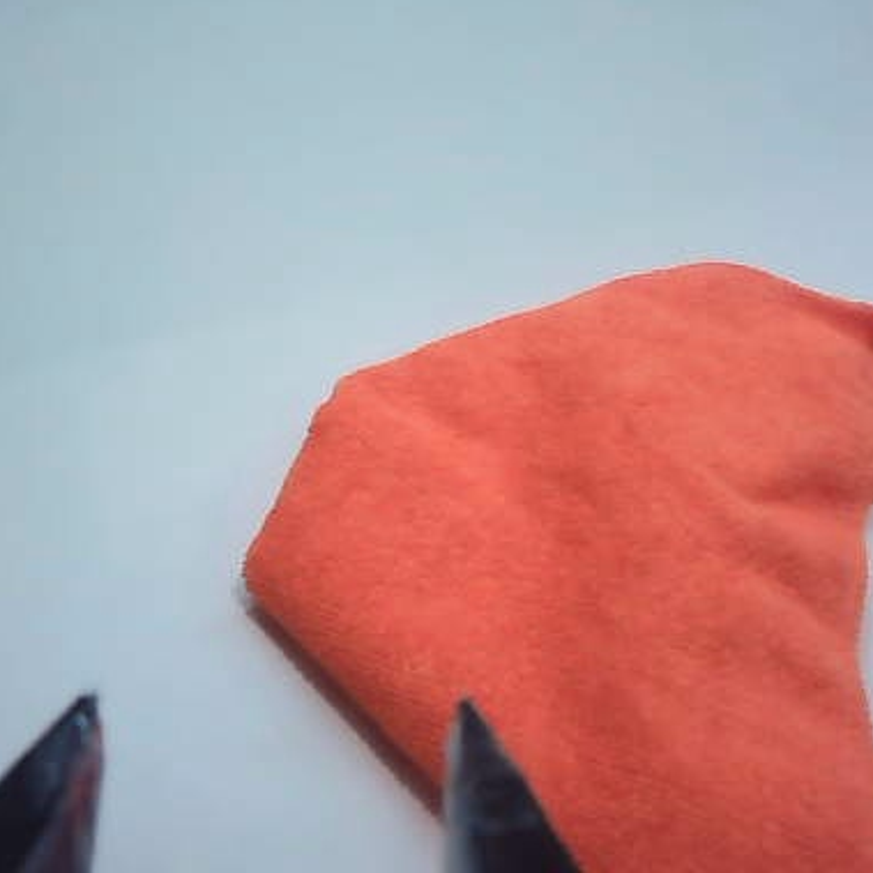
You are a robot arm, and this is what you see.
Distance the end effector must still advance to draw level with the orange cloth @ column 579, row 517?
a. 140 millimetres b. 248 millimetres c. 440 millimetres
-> a. 140 millimetres
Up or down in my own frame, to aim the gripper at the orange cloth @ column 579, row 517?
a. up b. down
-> b. down
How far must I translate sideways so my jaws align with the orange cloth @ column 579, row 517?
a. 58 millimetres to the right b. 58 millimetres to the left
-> a. 58 millimetres to the right
